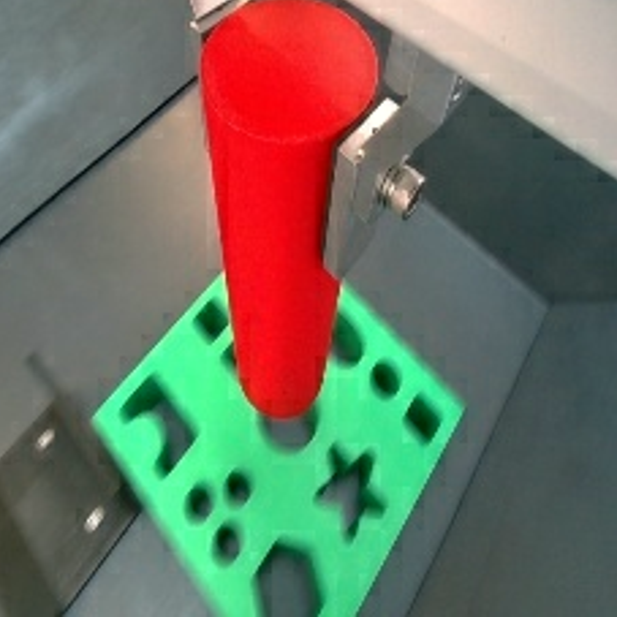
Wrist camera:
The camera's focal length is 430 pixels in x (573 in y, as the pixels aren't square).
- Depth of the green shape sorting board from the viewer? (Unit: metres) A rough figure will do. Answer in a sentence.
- Relative to the camera, the green shape sorting board sits at a depth of 0.35 m.
